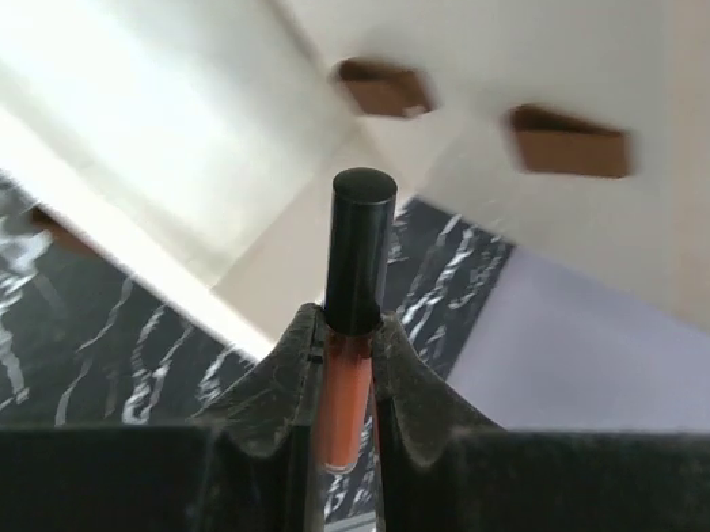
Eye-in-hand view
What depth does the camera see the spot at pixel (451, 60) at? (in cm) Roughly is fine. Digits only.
18

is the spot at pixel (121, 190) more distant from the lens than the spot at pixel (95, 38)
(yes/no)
Yes.

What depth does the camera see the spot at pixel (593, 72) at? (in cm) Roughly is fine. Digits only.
14

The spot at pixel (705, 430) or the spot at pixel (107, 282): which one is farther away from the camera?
spot at pixel (705, 430)

